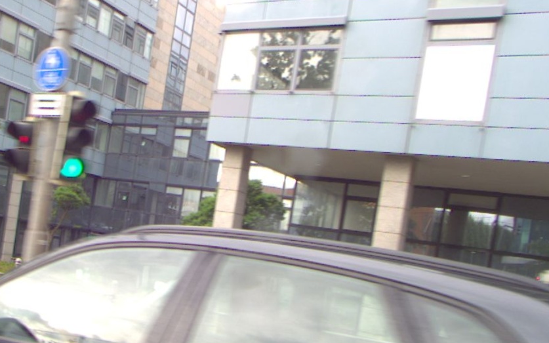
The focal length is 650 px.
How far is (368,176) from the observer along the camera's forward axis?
23627 millimetres

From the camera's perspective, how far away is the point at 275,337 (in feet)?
7.54

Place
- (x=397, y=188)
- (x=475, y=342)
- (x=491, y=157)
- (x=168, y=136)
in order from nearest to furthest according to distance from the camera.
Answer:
(x=475, y=342)
(x=491, y=157)
(x=397, y=188)
(x=168, y=136)

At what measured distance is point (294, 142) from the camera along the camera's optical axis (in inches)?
759

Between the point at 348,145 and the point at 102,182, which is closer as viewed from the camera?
the point at 348,145

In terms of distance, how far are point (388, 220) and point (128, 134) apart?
1003 inches

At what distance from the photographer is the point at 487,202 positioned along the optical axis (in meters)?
24.5

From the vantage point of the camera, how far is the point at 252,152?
826 inches

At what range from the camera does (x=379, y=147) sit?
721 inches

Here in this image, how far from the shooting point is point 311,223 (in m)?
27.3

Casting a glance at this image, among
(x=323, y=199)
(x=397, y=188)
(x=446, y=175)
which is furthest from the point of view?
(x=323, y=199)

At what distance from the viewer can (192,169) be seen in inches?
1502

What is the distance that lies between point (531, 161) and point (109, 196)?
30.5 meters

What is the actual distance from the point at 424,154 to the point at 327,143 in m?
2.58

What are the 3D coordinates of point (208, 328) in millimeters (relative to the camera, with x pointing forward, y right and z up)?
(2091, -215, -492)

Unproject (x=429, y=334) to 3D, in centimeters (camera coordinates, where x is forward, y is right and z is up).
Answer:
(194, 44, -45)

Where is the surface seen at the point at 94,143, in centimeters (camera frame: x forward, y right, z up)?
(614, -174, 28)

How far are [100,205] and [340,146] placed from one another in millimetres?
26290

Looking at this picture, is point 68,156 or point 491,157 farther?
point 491,157

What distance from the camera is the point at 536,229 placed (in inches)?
888

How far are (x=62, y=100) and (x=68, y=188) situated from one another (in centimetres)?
81

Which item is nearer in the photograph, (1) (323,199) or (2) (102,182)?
(1) (323,199)

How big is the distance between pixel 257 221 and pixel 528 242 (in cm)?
977
